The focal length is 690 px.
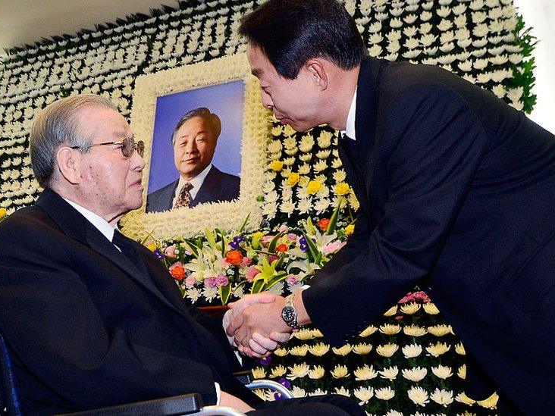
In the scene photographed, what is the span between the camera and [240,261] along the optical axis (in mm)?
3952

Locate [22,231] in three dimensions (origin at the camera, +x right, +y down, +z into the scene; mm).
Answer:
(-718, 66, 1908)

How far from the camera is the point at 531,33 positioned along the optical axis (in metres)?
5.08

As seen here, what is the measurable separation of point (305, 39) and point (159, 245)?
3.21 metres

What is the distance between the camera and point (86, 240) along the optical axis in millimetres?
2087

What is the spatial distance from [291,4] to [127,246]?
37.7 inches

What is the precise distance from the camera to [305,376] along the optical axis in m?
3.10

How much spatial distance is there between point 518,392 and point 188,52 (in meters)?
4.77

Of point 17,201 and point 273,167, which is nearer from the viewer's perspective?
point 273,167

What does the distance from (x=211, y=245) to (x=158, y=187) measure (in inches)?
55.0

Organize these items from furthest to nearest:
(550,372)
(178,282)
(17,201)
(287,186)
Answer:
(17,201) → (287,186) → (178,282) → (550,372)

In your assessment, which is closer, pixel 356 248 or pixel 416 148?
pixel 416 148

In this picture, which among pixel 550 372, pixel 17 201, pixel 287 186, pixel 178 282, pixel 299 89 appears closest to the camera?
pixel 550 372

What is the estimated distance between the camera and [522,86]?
179 inches

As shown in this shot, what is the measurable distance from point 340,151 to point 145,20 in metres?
4.65

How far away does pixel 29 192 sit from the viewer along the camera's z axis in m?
6.08

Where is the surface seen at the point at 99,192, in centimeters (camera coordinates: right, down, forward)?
(-60, -5, 231)

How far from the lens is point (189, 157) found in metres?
5.36

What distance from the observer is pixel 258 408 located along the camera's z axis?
2056mm

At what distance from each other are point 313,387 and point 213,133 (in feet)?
9.09

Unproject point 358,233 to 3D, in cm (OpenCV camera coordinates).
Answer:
(29, 9, 244)

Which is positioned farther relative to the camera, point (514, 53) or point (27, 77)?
point (27, 77)

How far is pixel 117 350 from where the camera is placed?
174 centimetres
